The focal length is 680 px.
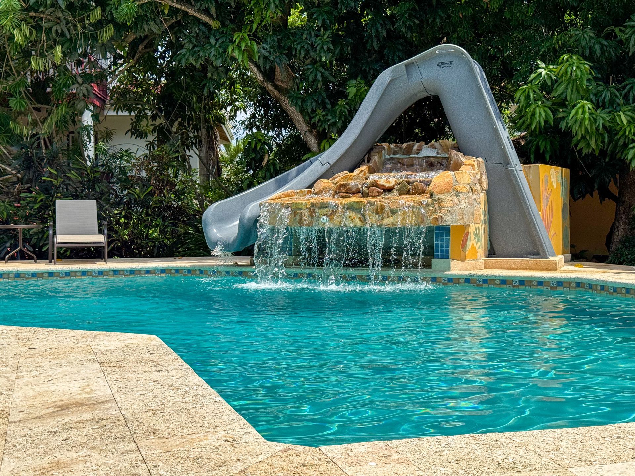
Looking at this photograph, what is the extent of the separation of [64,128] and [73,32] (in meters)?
2.03

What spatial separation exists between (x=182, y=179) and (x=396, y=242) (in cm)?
593

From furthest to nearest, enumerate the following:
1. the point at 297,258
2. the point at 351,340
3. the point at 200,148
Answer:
the point at 200,148
the point at 297,258
the point at 351,340

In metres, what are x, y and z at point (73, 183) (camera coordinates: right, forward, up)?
(-4.70, 13.12, 1.04)

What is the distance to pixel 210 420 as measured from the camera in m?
2.74

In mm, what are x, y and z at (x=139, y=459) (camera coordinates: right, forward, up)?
(-607, 2316, -755)

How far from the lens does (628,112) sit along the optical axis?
35.5 feet

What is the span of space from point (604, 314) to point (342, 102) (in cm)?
755

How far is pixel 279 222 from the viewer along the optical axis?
393 inches

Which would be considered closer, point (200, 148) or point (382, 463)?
point (382, 463)

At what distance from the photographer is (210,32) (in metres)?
13.3

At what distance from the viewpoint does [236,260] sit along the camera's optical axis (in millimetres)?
11922

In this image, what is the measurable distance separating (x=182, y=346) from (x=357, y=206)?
4.51 meters

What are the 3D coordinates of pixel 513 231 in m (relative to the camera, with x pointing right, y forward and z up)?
(2.98, 10.35, 0.09)

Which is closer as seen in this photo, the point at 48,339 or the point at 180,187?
the point at 48,339

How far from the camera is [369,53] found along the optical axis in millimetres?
14375

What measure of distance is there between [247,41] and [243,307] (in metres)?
6.78

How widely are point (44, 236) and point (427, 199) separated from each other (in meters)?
7.13

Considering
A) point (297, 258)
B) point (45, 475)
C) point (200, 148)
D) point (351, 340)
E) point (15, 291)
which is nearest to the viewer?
point (45, 475)

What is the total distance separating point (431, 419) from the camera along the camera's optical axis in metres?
3.44

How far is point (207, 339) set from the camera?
18.5 ft

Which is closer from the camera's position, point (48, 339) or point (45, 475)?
point (45, 475)

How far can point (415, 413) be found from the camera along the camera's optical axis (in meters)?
3.54
